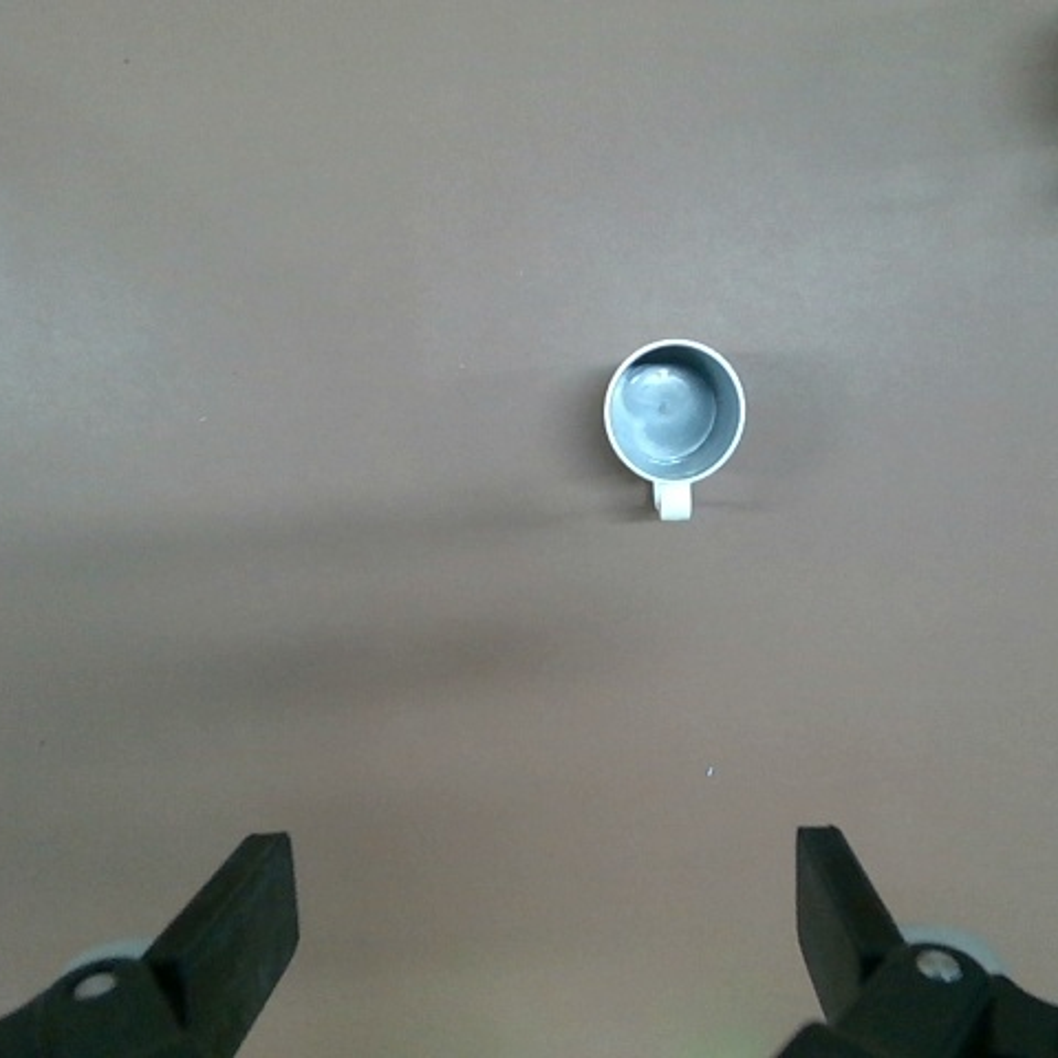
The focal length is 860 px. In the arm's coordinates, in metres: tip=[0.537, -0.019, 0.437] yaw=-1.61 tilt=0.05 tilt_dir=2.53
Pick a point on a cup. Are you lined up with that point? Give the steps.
Cup: at (675, 402)
Spot straight below the gripper: (599, 520)
Error right in the image ≈ 0.054 m
Error up in the image ≈ 0.081 m
Image right, in the arm's axes = (cos(yaw), sin(yaw)) = (cos(-1.61), sin(-1.61)) = (-0.039, -0.999)
Image up, in the arm's axes = (-sin(yaw), cos(yaw)) = (0.999, -0.039)
Move = error right × image right + error up × image up = 0.054 × (-0.039, -0.999) + 0.081 × (0.999, -0.039) = (0.079, -0.057) m
Goal = tip + move = (0.537, -0.019) + (0.079, -0.057) = (0.616, -0.076) m
Distance to move = √(0.079² + (-0.057)²) = 0.097 m
Lined up (within 0.02 m)? 0.097 ≥ 0.02, so no
